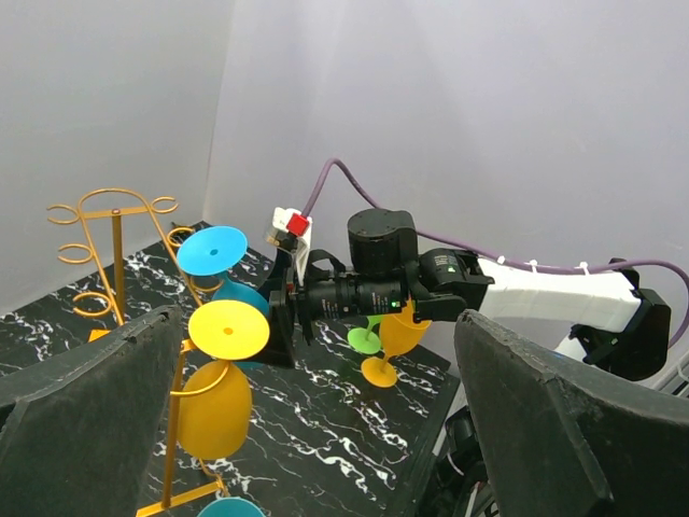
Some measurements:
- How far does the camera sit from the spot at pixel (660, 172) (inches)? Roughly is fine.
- Looks like 28in.
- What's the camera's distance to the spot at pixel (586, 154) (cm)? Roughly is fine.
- That's 74cm.
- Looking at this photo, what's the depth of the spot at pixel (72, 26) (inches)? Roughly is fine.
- The camera is 26in from the spot at pixel (72, 26).
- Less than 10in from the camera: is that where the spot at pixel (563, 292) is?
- No
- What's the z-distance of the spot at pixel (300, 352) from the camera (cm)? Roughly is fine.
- About 91cm from the camera.
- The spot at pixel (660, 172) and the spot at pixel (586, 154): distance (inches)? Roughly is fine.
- The distance is about 4in.
